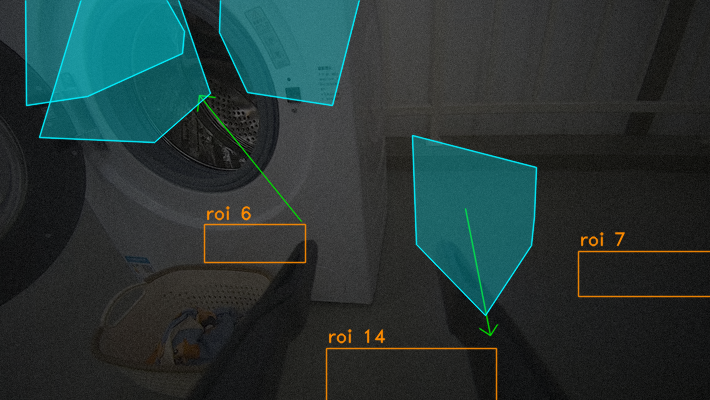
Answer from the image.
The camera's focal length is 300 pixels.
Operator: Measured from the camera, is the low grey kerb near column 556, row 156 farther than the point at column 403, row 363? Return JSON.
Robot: {"value": true}
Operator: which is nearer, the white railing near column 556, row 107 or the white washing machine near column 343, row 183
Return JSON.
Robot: {"value": "white washing machine"}
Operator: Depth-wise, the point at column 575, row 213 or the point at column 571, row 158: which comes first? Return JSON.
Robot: {"value": "point at column 575, row 213"}
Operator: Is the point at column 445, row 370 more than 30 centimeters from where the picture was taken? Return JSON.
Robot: {"value": true}
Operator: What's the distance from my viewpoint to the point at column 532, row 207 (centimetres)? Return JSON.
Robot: {"value_cm": 93.2}
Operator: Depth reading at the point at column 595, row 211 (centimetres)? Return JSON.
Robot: {"value_cm": 87.3}
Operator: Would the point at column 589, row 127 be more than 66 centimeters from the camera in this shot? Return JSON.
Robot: {"value": true}
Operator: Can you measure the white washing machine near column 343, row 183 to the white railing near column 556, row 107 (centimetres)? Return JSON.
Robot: {"value_cm": 102.1}
